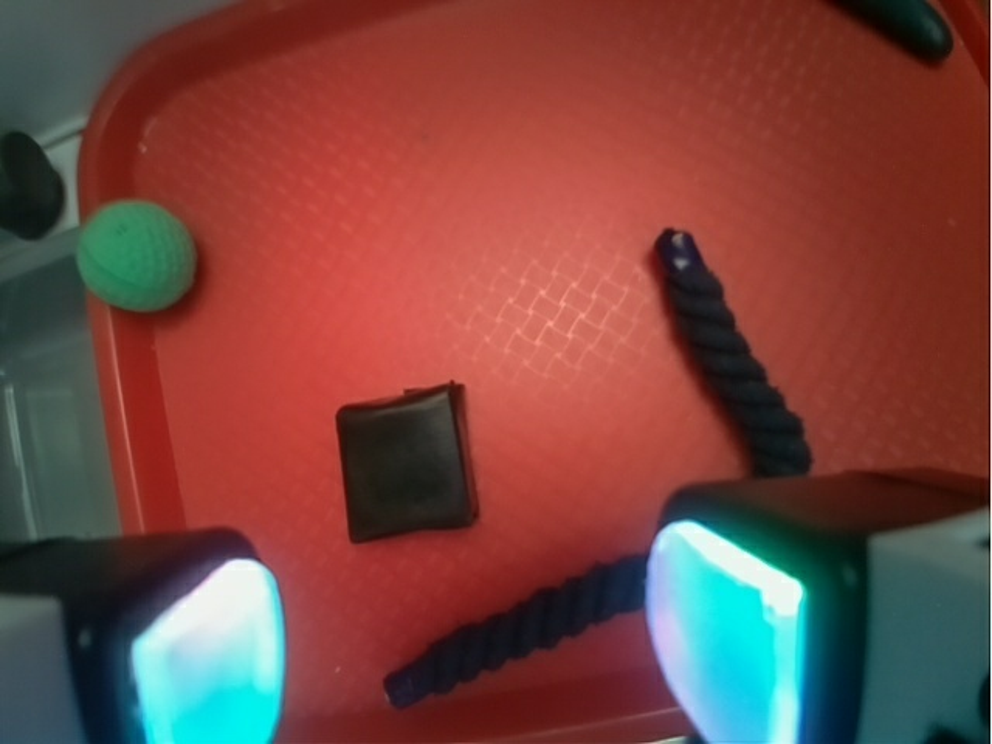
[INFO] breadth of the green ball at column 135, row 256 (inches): 1.5
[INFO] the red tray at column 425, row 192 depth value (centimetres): 19.1
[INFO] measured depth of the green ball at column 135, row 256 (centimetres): 16.9
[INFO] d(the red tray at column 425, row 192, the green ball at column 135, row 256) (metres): 0.104
